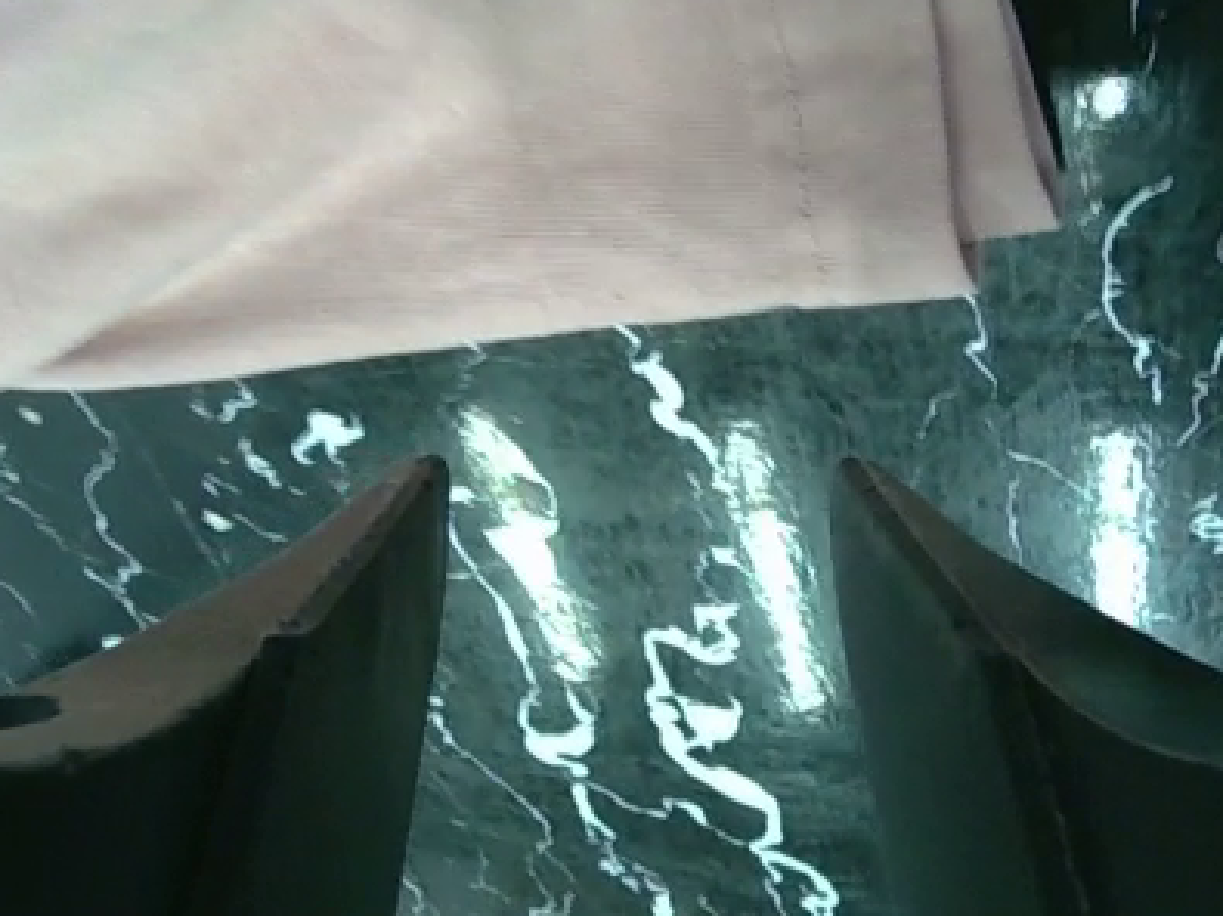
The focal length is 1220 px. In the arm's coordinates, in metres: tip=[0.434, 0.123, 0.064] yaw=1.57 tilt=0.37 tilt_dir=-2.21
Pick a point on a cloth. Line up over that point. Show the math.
Cloth: pixel (208, 112)
Going straight down, the gripper lands at: (718, 295)
Gap right in the image ~ -0.079 m
Gap up in the image ~ 0.021 m
Image right, in the arm's axes = (cos(yaw), sin(yaw)) = (cos(1.57), sin(1.57)) = (0.001, 1.000)
Image up, in the arm's axes = (-sin(yaw), cos(yaw)) = (-1.000, 0.001)
Move = gap right * image right + gap up * image up = -0.079 * (0.001, 1.000) + 0.021 * (-1.000, 0.001) = (-0.021, -0.079) m
Target = tip + move = (0.434, 0.123) + (-0.021, -0.079) = (0.413, 0.044) m
Distance to move = sqrt((-0.021)**2 + (-0.079)**2) = 0.082 m
Lined up to begin with (within 0.02 m)? 0.082 >= 0.02, so no
